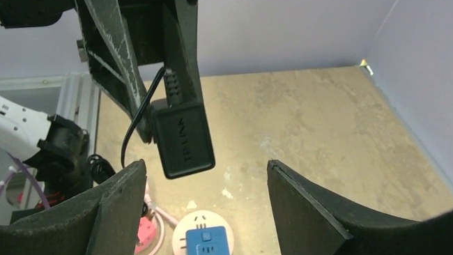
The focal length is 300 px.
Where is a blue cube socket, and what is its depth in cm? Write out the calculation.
Position in the image: (208, 251)
Endpoints: (187, 251), (228, 247)
Size in pixels = √((228 − 187)² + (251 − 247)²) = 41 px
Real size ≈ 5.8 cm
Depth = focal length × real size / size in pixels = 300 × 5.8 / 41 = 42.4 cm
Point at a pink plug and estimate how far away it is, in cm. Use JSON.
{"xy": [147, 230], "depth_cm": 49.4}
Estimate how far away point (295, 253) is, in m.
0.097
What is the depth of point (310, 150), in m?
0.656
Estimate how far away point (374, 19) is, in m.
0.784
